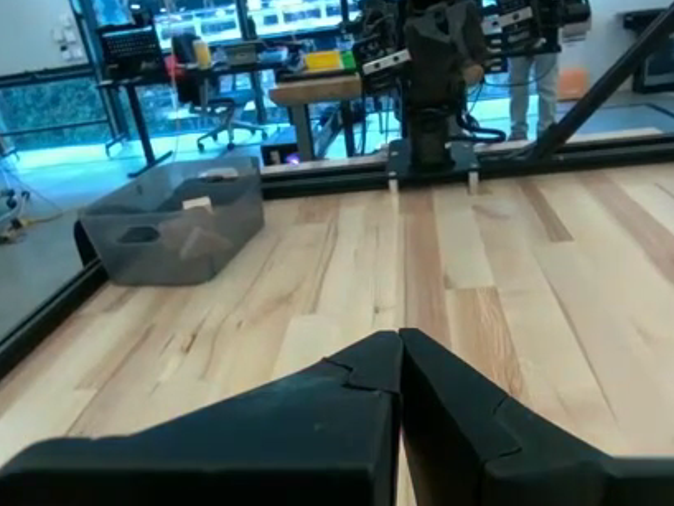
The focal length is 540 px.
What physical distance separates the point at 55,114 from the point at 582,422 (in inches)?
197.36

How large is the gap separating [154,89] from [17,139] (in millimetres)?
1352

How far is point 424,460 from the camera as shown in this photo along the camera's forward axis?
0.08 metres

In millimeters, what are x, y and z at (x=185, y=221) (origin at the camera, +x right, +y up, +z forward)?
(-148, 31, 525)

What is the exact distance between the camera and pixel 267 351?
420mm

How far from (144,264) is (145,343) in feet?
0.39

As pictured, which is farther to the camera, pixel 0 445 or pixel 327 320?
pixel 327 320

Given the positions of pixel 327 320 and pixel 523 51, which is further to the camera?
pixel 523 51

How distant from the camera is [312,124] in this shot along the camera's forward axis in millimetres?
2254

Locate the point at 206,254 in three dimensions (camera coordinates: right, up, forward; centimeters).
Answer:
(-13.2, -0.2, 54.6)

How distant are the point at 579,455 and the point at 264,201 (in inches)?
28.69

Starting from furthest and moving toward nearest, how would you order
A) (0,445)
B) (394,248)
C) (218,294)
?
(394,248) → (218,294) → (0,445)

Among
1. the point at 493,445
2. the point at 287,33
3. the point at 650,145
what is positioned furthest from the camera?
the point at 287,33

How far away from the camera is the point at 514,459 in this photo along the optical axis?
57 millimetres

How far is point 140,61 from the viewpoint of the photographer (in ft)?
13.71

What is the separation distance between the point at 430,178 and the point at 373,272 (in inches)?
9.97

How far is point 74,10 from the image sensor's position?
164.37 inches

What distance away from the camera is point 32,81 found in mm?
4390

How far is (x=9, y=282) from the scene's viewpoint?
2876mm

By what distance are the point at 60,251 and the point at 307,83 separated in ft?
6.76

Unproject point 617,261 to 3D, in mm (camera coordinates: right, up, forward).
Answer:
(254, -7, 478)

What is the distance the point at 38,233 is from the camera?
359.0 centimetres

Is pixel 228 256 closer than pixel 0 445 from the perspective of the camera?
No
